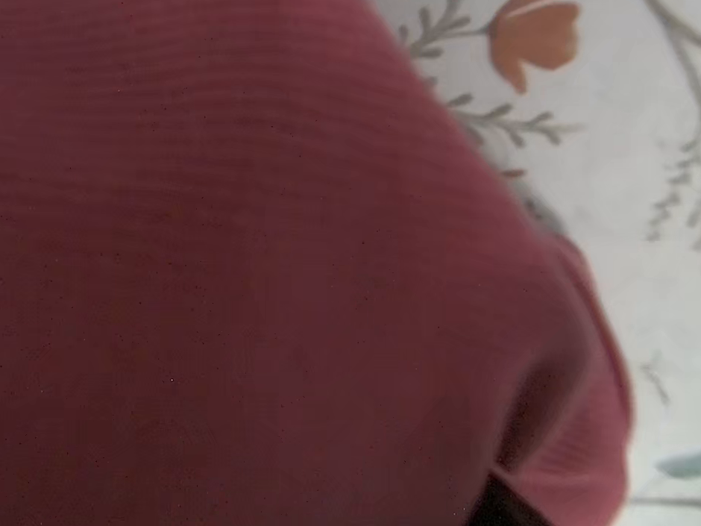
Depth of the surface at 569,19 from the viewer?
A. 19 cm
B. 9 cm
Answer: B.
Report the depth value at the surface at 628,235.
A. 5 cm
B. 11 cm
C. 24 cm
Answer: B.
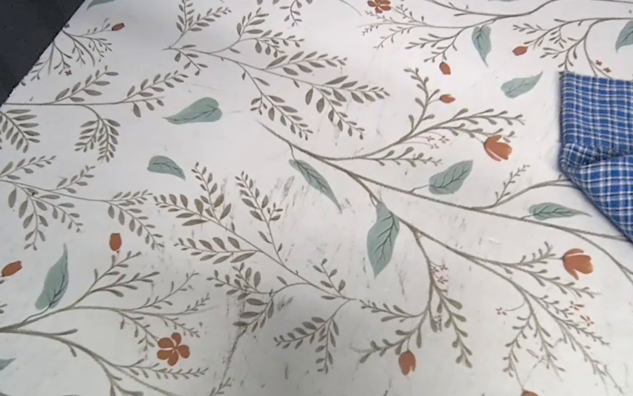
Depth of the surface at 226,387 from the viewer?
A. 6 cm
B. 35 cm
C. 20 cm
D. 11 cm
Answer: C.
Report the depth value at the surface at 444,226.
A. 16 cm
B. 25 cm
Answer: B.
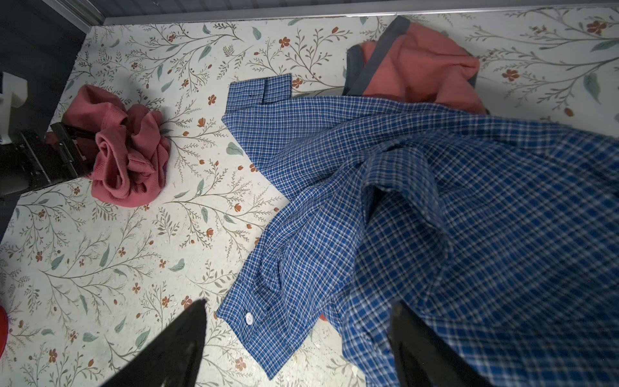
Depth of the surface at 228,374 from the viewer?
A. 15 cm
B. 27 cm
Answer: B.
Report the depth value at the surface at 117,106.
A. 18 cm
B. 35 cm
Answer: B.
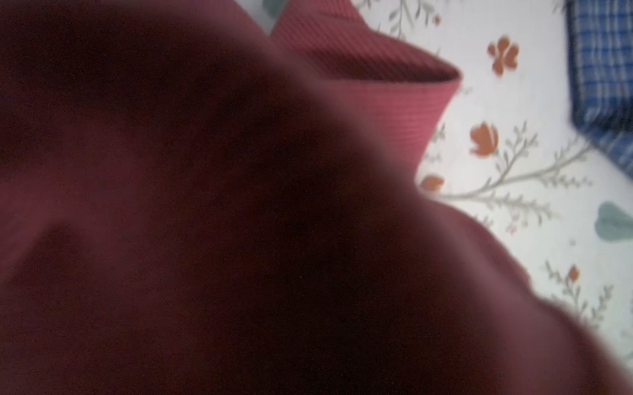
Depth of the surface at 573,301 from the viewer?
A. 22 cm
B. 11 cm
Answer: B.
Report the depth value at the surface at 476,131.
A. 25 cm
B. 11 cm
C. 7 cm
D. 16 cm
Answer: B.
